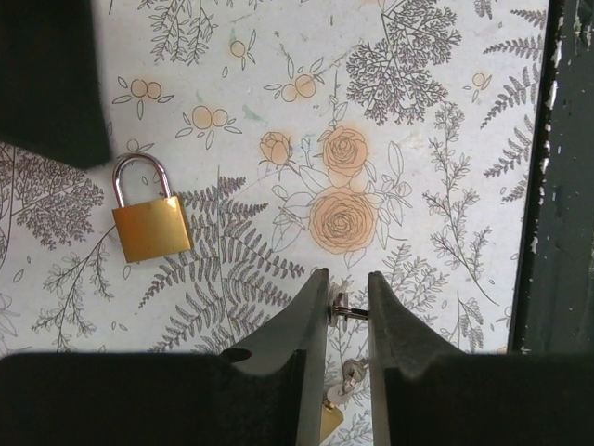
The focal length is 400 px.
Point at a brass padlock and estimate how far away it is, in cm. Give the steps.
Pixel: (152, 228)
Endpoints: (132, 153), (160, 255)
Size in pixels = sqrt((160 - 132)^2 + (255 - 153)^2) = 106 px
True size ≈ 5.9 cm
Distance from the camera = focal length * true size / size in pixels = 400 * 5.9 / 106 = 22.3 cm
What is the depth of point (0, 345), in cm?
23.0
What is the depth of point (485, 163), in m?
0.24
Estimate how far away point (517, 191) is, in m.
0.25
